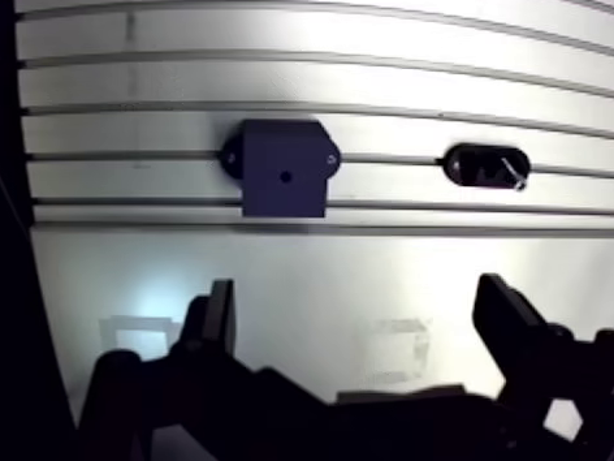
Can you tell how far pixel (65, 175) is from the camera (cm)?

47.4

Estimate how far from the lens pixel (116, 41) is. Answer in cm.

42.8

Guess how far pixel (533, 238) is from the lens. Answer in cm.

55.0

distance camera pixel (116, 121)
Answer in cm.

46.0

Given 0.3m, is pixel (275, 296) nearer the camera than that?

No.

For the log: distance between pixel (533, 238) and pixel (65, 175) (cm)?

53.0

